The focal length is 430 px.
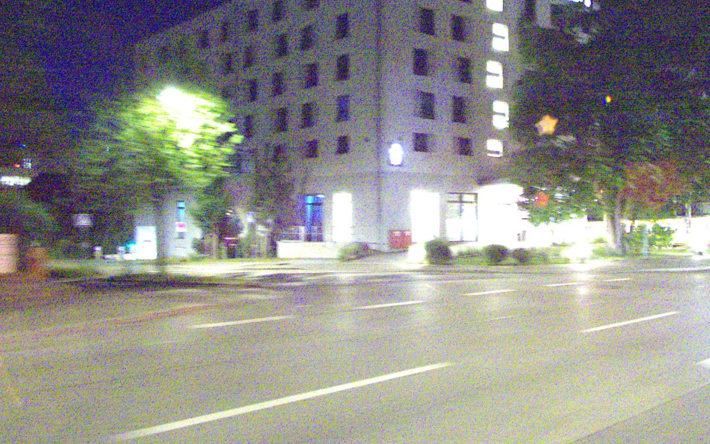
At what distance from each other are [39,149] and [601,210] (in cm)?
2129

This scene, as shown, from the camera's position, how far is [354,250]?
26128mm

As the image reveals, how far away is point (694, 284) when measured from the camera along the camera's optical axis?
11.1m

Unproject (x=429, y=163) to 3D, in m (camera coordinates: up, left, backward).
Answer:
(3.94, -5.20, -30.00)

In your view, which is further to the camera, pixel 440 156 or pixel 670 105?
pixel 440 156

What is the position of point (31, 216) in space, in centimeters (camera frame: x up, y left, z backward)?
(23, 1510, -1986)

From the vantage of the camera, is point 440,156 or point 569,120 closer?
point 569,120

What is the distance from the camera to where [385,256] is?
79.5ft

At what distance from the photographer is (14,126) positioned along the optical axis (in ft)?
26.7

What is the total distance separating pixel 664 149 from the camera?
17073mm

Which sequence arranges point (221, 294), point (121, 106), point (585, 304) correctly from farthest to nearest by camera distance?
point (121, 106), point (221, 294), point (585, 304)

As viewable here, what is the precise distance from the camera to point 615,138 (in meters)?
17.1

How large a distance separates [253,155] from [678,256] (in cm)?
2466

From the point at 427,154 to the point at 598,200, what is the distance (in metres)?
13.2

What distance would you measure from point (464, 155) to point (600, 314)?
25.1 m

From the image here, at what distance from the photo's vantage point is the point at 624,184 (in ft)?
60.9

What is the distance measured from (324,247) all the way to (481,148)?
45.1 feet

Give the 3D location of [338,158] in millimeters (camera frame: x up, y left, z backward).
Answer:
(4339, 1184, -30516)

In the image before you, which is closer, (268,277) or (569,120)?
(268,277)

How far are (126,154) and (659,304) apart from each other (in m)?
16.2

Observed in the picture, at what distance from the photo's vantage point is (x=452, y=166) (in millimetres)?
30893

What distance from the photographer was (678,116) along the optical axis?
53.9ft

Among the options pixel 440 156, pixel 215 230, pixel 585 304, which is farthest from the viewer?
pixel 215 230
